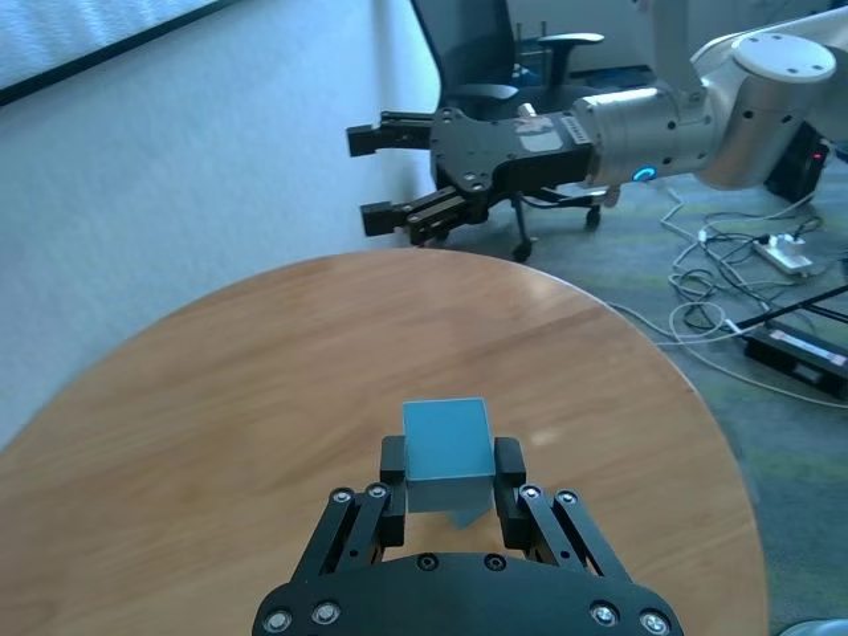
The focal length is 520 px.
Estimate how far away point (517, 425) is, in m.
0.40
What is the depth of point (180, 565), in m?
0.35
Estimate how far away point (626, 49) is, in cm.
301.5
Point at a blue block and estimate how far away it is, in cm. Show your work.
Position in the image: (448, 437)
Endpoints: (446, 400), (452, 510)
Size in pixels = √((452 - 446)² + (510 - 400)²) = 110 px
True size ≈ 3.8 cm
Distance = focal length × true size / size in pixels = 520 × 3.8 / 110 = 18.0 cm
